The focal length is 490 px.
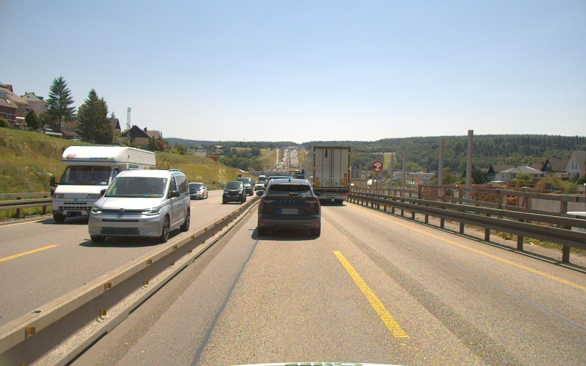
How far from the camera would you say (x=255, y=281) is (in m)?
7.52

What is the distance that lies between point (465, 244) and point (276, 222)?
194 inches

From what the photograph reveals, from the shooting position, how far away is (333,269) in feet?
28.2

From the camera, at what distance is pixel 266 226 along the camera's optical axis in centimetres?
1320

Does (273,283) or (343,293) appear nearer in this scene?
(343,293)

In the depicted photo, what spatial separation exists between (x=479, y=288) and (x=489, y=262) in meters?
2.86

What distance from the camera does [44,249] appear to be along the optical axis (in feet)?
35.2

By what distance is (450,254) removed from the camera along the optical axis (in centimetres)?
1093

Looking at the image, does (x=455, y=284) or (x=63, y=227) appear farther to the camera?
(x=63, y=227)

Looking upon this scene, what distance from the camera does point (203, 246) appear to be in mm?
10572

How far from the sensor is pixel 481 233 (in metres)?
15.7

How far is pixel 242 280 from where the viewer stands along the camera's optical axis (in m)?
7.52

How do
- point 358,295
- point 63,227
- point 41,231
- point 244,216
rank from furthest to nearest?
point 244,216 → point 63,227 → point 41,231 → point 358,295

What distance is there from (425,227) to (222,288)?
12075mm

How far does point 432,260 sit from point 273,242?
14.1ft

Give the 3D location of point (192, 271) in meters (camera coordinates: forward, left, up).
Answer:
(8.38, 1.79, -1.48)

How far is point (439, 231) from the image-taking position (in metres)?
16.1

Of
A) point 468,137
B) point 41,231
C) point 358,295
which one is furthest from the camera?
point 468,137

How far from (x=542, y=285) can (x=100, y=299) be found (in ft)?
20.6

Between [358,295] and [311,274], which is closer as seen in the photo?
[358,295]

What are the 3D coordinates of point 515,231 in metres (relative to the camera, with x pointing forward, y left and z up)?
(11.93, -5.28, -1.18)

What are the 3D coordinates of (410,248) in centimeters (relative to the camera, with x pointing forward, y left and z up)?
(1169, -266, -155)

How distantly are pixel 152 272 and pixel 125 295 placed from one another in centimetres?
94
